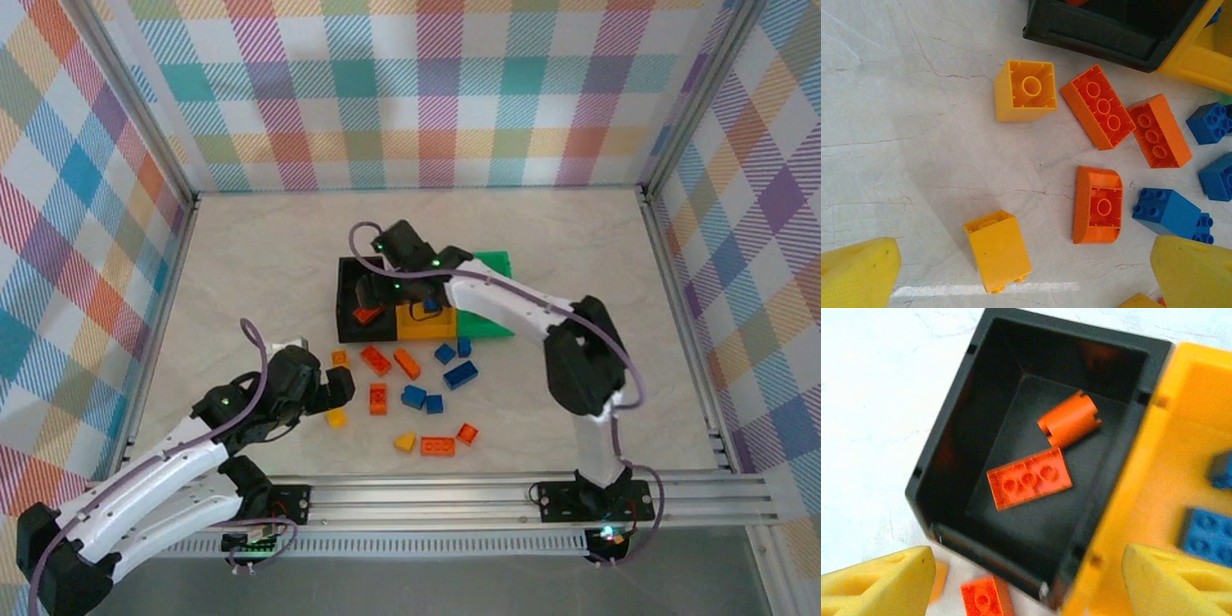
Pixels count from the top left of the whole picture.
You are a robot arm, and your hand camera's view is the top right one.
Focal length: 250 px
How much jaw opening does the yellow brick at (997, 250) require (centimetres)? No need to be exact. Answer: 3 centimetres
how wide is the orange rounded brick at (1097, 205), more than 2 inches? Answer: nope
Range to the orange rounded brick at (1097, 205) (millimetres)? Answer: 194 millimetres
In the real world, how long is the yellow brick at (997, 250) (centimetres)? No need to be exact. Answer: 5 centimetres
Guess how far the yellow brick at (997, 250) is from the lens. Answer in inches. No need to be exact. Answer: 6 inches
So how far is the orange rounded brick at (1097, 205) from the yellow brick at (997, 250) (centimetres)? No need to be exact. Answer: 9 centimetres
